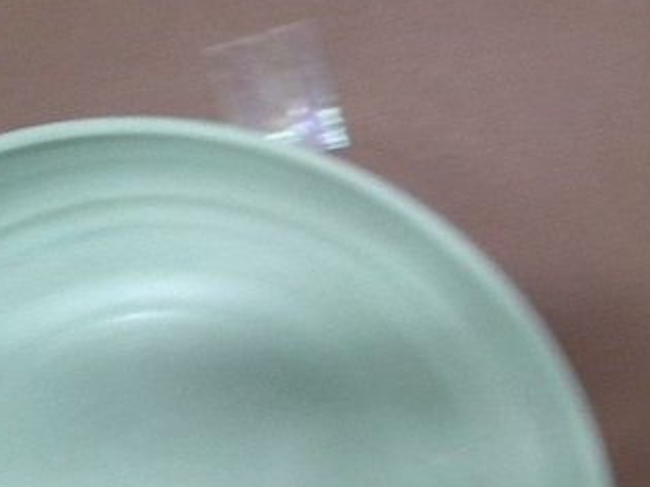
> Estimate how far from the lens the plate near (x=166, y=421) is. In inches, please. Format: JSON
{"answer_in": 7.2}
> Guess how far the spot at (x=574, y=407) is from the lens. In inches, please. Format: JSON
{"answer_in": 6.4}
> Looking at this photo, what's the depth of the spot at (x=492, y=434), in inches? Format: JSON
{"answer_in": 7.0}
> Let me check the distance from the plate near (x=166, y=421) to the spot at (x=574, y=407). In inches, please. Format: JSON
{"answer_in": 3.6}
> Kindly provide the distance between the spot at (x=421, y=67) and the spot at (x=492, y=434). In inches, please. Format: JSON
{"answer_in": 3.4}
> Could you work out the distance between the spot at (x=541, y=178) and the spot at (x=450, y=100), in inches? Format: JSON
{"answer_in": 1.1}
> Compute the depth of the spot at (x=421, y=67) in camera coordinates. In inches, please. Format: JSON
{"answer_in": 7.6}
> Tell me the distance between the camera and the spot at (x=450, y=100). In inches, please. Format: JSON
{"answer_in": 7.6}
